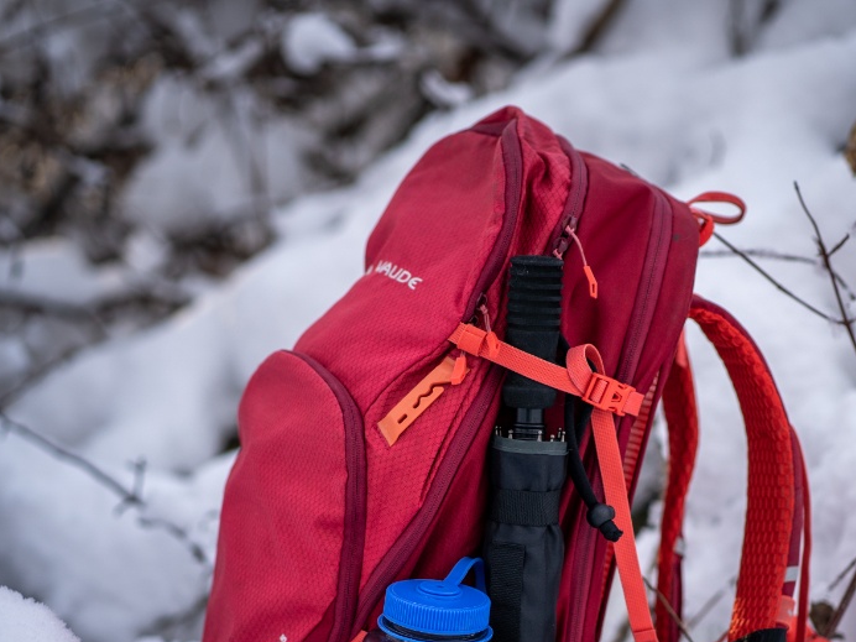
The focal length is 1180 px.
Question: how much behind the blue bottle cap @ (439, 610) is the backpack shoulder strap @ (753, 565)
Answer: ~15 centimeters

Question: At what distance from the camera does the black elastic cord appear?
Answer: ~78 centimeters

Question: what depth is the red backpack at
Answer: ~77 centimeters

Question: Checking: how far is pixel (499, 517) from my camera right now?
Answer: ~78 centimeters

Question: Can you estimate how far the black elastic cord @ (582, 474) is from the backpack shoulder strap @ (753, 565)?
Answer: ~18 centimeters

Question: What's the depth to pixel (348, 458)?
Answer: ~77 centimeters

